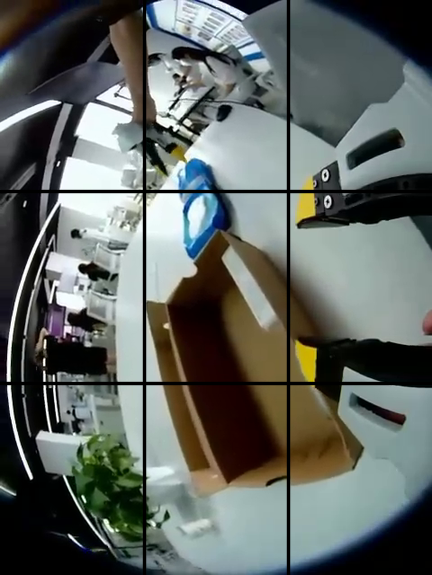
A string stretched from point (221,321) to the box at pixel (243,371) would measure 9.5cm.
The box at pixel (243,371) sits 26.1cm from the camera.
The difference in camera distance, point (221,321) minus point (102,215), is -400.0cm.
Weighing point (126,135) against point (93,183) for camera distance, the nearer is point (126,135).
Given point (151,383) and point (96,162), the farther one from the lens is point (96,162).
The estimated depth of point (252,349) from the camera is 26.0cm.
